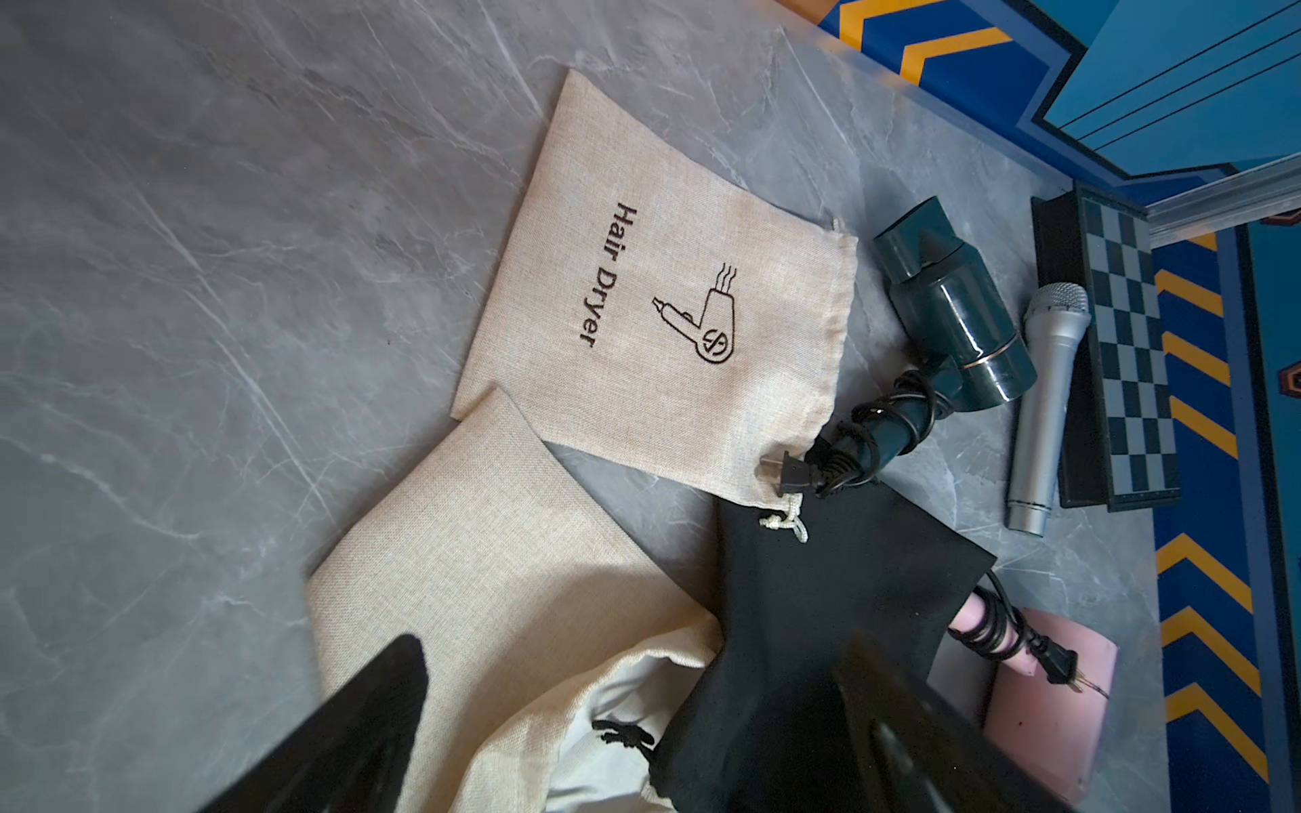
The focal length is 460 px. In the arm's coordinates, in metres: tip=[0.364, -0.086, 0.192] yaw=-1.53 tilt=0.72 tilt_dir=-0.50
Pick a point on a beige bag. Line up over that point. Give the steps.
Beige bag: pixel (661, 334)
Where the gripper would land: (512, 541)
Error right in the picture ≈ 0.094 m
Error up in the picture ≈ 0.118 m
Picture right, in the arm's axes = (cos(yaw), sin(yaw)) = (cos(-1.53), sin(-1.53)) = (0.041, -0.999)
Picture up, in the arm's axes = (-sin(yaw), cos(yaw)) = (0.999, 0.041)
Move = error right · picture right + error up · picture up = 0.094 · (0.041, -0.999) + 0.118 · (0.999, 0.041) = (0.122, -0.089) m
Goal = tip + move = (0.364, -0.086) + (0.122, -0.089) = (0.486, -0.175) m
Length of the move = √(0.122² + (-0.089)²) = 0.151 m
Lined up before moving (within 0.02 m)? 0.151 ≥ 0.02, so no
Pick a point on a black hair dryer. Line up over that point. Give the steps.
Black hair dryer: pixel (978, 368)
Where the gripper would land: (512, 541)
Error right in the picture ≈ 0.346 m
Error up in the picture ≈ 0.106 m
Picture right, in the arm's axes = (cos(yaw), sin(yaw)) = (cos(-1.53), sin(-1.53)) = (0.041, -0.999)
Picture up, in the arm's axes = (-sin(yaw), cos(yaw)) = (0.999, 0.041)
Move = error right · picture right + error up · picture up = 0.346 · (0.041, -0.999) + 0.106 · (0.999, 0.041) = (0.120, -0.341) m
Goal = tip + move = (0.364, -0.086) + (0.120, -0.341) = (0.484, -0.427) m
Length of the move = √(0.120² + (-0.341)²) = 0.361 m
Lined up before moving (within 0.02 m)? 0.361 ≥ 0.02, so no
